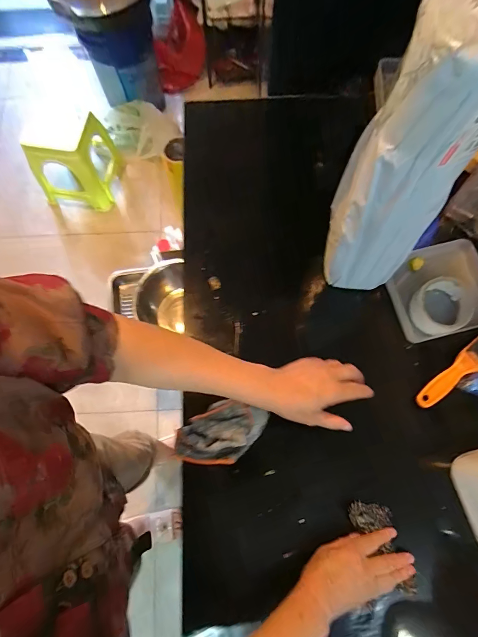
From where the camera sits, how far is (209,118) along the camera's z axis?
0.791 meters

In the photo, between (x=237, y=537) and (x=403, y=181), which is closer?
(x=403, y=181)

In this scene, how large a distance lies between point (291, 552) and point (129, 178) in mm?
1726

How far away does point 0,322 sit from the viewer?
24.7 centimetres

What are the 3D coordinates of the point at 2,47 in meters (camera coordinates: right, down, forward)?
(-1.236, -1.367, 2.022)

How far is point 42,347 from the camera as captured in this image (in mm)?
269

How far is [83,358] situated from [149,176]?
1.599 metres

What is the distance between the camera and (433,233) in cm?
69.4

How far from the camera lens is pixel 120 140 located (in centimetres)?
166.5

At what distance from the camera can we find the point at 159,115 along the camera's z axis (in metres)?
1.591

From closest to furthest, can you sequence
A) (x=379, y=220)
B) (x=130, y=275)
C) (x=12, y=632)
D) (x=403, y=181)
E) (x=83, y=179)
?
(x=12, y=632), (x=403, y=181), (x=379, y=220), (x=130, y=275), (x=83, y=179)

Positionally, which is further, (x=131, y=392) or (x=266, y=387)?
(x=131, y=392)

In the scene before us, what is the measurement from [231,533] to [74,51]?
7.777 feet

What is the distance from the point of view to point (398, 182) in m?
0.370

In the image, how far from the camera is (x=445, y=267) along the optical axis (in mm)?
591

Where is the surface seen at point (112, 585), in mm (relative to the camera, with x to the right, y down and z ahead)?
(-114, 242, 264)

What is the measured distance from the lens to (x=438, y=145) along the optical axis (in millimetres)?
327

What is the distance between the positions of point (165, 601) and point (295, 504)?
91.6 centimetres

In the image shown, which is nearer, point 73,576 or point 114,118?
point 73,576

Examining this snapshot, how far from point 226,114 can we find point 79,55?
1685 mm

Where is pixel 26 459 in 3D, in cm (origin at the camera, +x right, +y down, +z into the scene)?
(-15.9, 10.9, 23.7)

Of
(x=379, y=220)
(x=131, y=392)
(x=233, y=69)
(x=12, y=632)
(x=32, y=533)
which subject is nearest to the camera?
(x=12, y=632)

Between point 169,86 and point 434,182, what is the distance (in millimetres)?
1789
